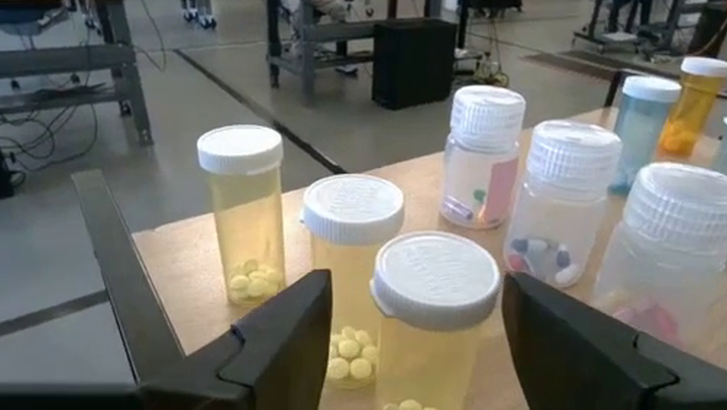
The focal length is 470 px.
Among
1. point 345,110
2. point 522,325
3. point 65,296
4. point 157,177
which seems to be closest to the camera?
point 522,325

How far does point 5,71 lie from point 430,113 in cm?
237.8

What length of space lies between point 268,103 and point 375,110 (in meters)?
0.748

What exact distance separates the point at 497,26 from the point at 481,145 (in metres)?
5.424

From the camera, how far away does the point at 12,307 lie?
1535 mm

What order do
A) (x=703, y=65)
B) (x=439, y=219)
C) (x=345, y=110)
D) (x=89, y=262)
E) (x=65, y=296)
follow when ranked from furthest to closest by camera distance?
(x=345, y=110) > (x=89, y=262) > (x=65, y=296) > (x=703, y=65) > (x=439, y=219)

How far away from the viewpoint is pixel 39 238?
186.4 centimetres

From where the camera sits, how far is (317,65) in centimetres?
355.2

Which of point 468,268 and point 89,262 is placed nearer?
point 468,268

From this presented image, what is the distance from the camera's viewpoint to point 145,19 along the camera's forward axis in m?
4.753

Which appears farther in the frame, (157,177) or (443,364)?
(157,177)

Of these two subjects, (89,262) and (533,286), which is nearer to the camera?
(533,286)

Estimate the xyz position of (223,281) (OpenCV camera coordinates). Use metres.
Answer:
(-0.056, 0.031, 0.192)

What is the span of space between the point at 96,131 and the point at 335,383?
10.085ft

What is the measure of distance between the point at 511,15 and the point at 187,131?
13.767 ft

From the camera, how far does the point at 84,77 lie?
2.778 meters

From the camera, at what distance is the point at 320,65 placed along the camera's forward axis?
11.715ft

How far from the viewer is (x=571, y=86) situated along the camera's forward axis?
3.878 meters

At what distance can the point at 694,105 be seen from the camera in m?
0.298

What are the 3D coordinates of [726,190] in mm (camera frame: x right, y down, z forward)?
(111, -4, 137)

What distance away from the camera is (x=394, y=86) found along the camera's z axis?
130.18 inches

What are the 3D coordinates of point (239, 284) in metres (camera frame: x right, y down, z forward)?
(-0.047, 0.030, 0.180)

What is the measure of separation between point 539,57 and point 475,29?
29.42 inches
